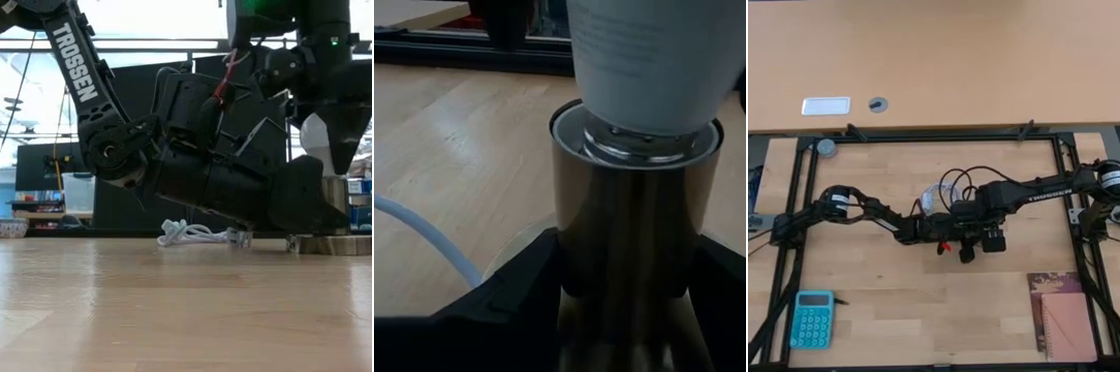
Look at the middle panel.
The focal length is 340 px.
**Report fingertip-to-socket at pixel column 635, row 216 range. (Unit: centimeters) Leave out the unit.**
4.0

